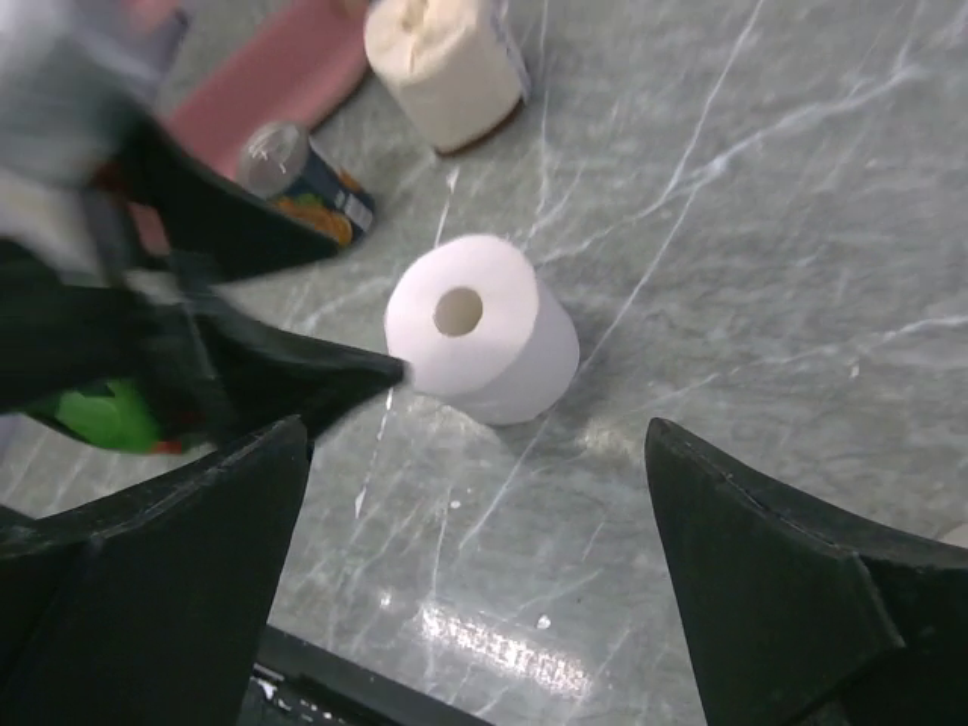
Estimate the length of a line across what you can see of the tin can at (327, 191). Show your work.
Physical size ≈ 12.3 cm
Edges: (248, 142), (373, 219)
Size in the image = √((373 - 248)² + (219 - 142)²) = 147 px
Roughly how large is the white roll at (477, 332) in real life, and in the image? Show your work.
Physical size ≈ 14.1 cm
Edges: (422, 258), (538, 415)
Size in the image = √((538 - 422)² + (415 - 258)²) = 195 px
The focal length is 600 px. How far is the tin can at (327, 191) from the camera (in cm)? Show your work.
Depth = focal length · physical size / size in the image = 600 · 12.3 / 147 = 50.2 cm
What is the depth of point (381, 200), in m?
0.581
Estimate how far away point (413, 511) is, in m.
0.469
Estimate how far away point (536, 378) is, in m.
0.401
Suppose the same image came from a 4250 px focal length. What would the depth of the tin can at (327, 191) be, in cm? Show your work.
Depth = focal length · physical size / size in the image = 4250 · 12.3 / 147 = 355.6 cm
